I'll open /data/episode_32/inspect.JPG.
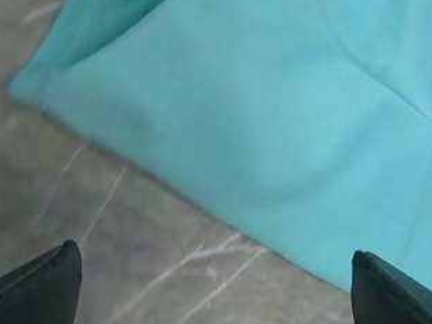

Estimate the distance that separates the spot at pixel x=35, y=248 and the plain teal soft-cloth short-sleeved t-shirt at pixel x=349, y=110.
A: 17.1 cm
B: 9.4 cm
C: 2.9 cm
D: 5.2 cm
A: 17.1 cm
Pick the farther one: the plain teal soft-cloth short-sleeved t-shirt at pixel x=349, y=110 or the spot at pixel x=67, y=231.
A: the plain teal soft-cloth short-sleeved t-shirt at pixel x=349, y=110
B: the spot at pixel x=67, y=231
A: the plain teal soft-cloth short-sleeved t-shirt at pixel x=349, y=110
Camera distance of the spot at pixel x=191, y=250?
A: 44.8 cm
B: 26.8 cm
B: 26.8 cm
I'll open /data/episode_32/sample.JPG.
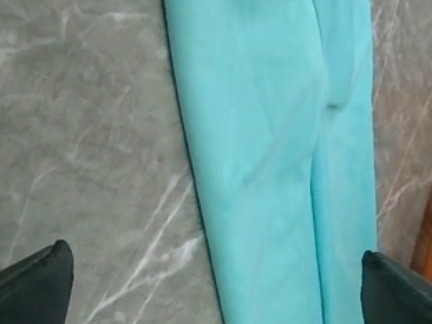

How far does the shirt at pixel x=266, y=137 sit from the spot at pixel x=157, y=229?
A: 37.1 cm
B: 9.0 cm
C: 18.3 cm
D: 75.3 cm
B: 9.0 cm
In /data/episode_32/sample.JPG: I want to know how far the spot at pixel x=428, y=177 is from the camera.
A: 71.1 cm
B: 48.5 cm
A: 71.1 cm
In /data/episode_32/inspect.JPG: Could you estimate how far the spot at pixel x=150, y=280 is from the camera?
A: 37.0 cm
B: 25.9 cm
B: 25.9 cm
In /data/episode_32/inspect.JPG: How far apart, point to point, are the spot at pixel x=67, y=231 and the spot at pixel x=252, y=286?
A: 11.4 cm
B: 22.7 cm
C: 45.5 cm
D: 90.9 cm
A: 11.4 cm
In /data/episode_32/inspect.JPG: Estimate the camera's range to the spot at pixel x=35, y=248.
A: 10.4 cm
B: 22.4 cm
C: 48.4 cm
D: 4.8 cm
B: 22.4 cm
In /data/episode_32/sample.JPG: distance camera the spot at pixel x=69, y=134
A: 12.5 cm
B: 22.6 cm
B: 22.6 cm
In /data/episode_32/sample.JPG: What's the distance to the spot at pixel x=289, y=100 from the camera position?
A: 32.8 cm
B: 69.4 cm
A: 32.8 cm
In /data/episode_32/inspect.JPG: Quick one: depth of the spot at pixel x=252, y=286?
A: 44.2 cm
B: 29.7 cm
B: 29.7 cm
